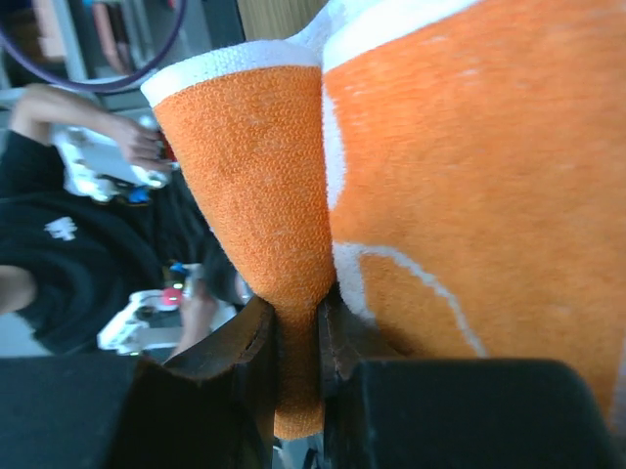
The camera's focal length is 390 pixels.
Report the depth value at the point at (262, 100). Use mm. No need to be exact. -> 96 millimetres.
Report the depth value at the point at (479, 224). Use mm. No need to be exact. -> 80 millimetres.
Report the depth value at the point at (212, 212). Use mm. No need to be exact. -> 108 millimetres.
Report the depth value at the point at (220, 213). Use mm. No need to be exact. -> 106 millimetres.
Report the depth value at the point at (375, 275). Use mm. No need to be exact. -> 99 millimetres.
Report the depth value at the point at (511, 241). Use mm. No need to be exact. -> 78 millimetres.
